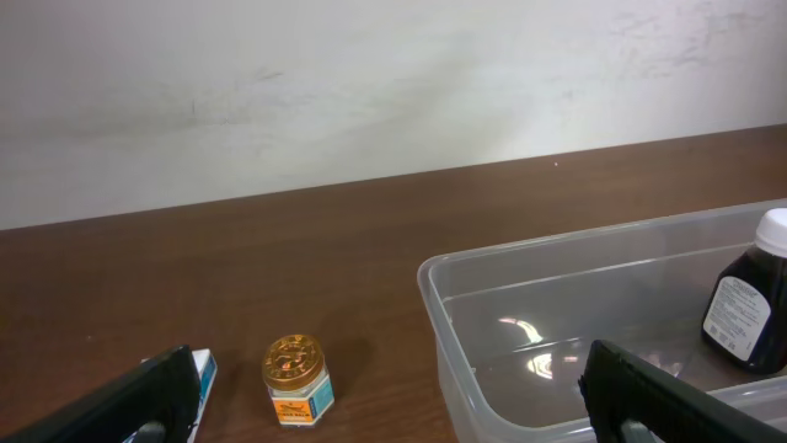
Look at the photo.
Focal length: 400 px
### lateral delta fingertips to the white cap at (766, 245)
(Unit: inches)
9 inches to the right

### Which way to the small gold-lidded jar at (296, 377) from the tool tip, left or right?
left

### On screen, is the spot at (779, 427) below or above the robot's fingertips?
below

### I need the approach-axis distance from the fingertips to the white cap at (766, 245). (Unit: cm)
15 centimetres

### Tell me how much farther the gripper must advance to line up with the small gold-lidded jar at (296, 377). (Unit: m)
0.11 metres

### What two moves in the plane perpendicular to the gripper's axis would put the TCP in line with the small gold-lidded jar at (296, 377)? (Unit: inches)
2 inches to the left, then 5 inches down

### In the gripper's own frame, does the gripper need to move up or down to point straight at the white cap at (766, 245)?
down

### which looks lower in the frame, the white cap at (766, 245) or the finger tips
the finger tips

